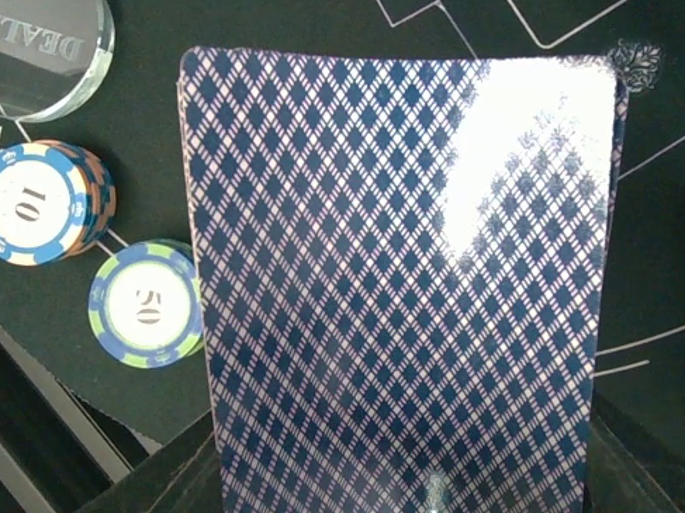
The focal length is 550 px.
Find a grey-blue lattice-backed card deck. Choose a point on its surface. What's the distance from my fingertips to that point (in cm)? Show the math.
Where the fingertips would meet: pixel (411, 418), depth ≈ 9.6 cm
Grey-blue lattice-backed card deck: pixel (398, 217), depth ≈ 7.6 cm
Ahead = object depth − fingertip depth = 7.6 − 9.6 = -2.0 cm
Right of the fingertips ≈ -0.2 cm
Down from the fingertips ≈ -3.5 cm
Distance = √(ahead² + right² + down²) = √((-2.0)² + (-0.2)² + (-3.5)²) = 4.0 cm
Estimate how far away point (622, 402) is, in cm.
18.1
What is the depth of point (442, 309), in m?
0.077
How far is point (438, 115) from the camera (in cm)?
7.5
